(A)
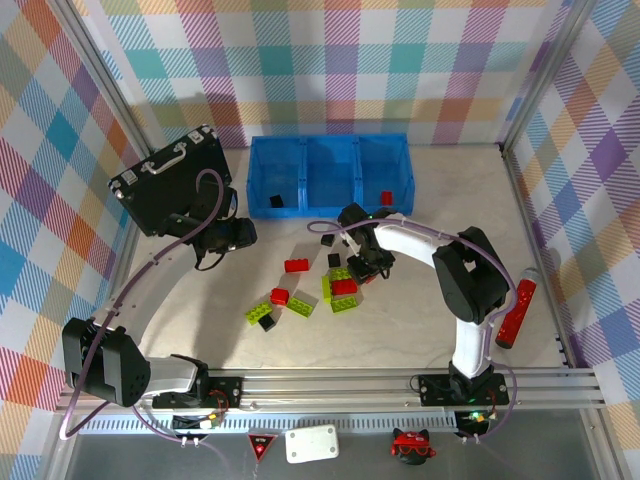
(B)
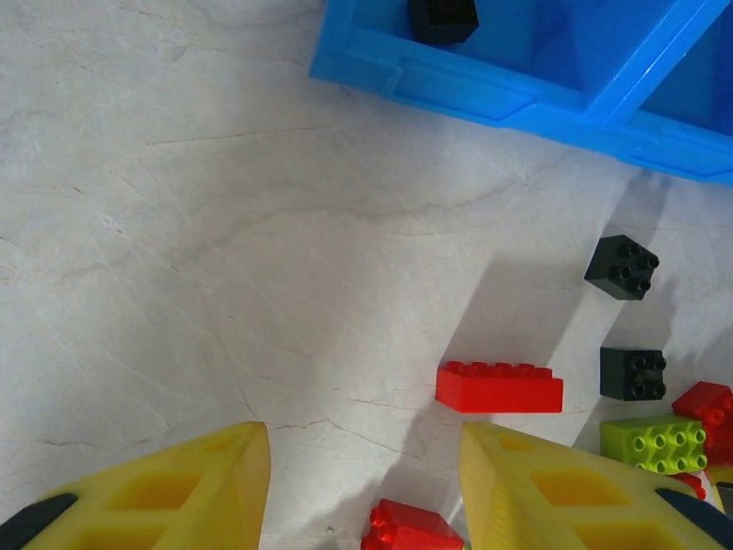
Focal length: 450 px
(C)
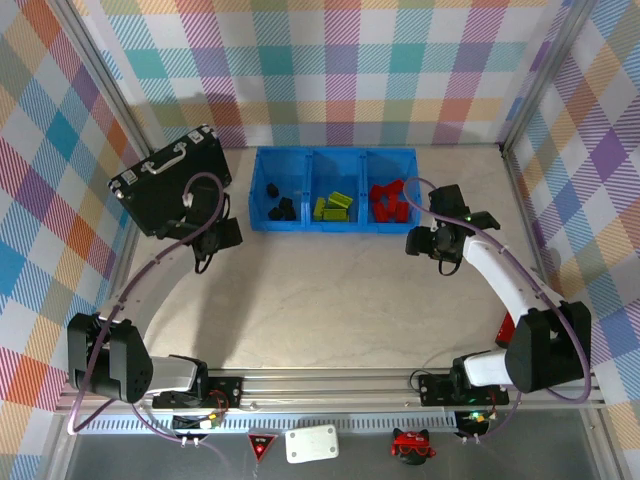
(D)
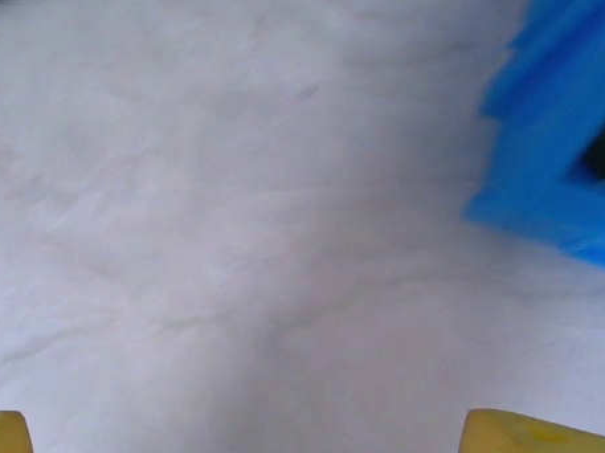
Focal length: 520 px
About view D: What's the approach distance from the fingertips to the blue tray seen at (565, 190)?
3.9 inches
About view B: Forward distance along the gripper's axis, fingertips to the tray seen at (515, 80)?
7.0 inches
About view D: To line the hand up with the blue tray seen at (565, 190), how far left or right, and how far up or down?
right by 4.4 inches, up by 0.4 inches
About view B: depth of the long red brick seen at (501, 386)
9.5 inches
